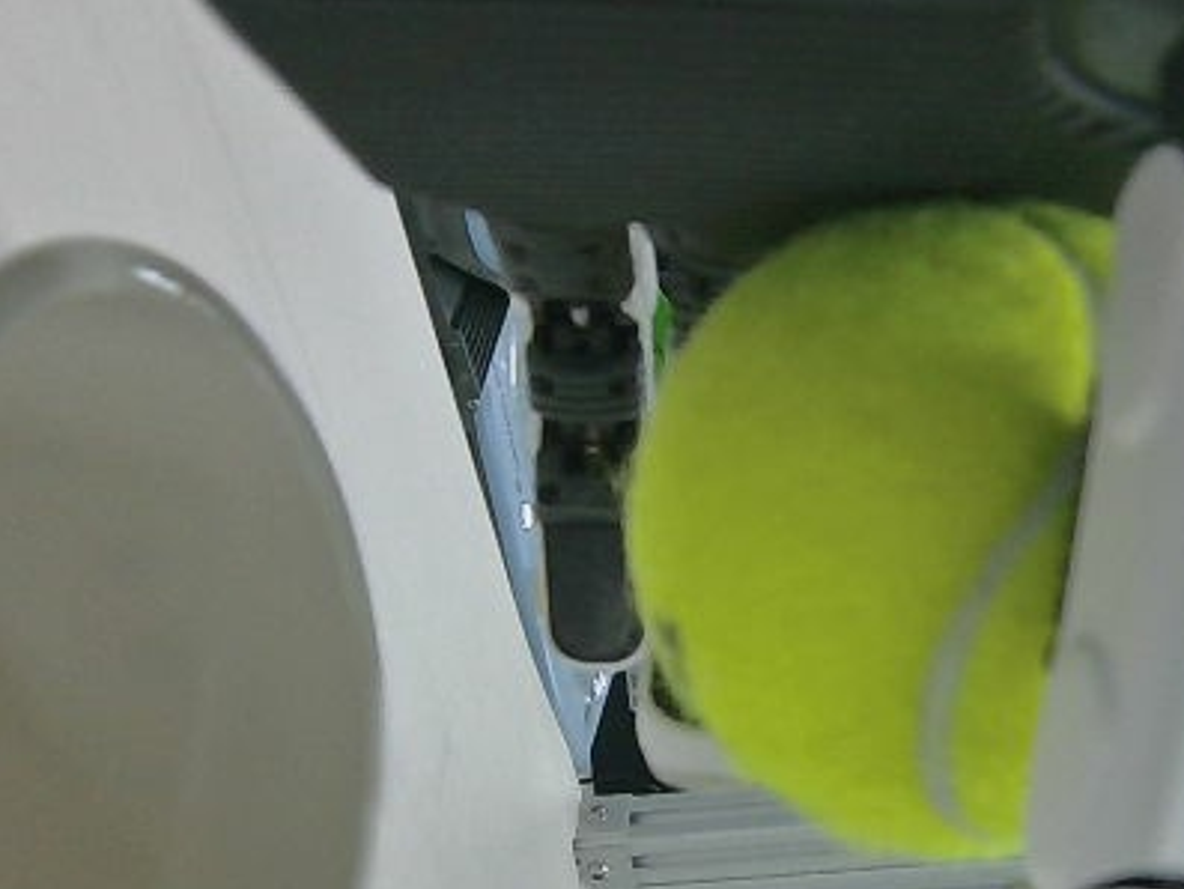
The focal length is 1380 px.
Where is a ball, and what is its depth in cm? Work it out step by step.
Location: (872, 538)
Opposite edges: (802, 812), (894, 210)
Size in pixels = sqrt((894 - 802)**2 + (812 - 210)**2) = 609 px
Actual size ~ 4.7 cm
Distance = focal length * actual size / size in pixels = 1380 * 4.7 / 609 = 10.7 cm
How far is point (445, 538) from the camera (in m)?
0.492
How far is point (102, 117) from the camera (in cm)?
29.4
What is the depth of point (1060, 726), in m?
0.086
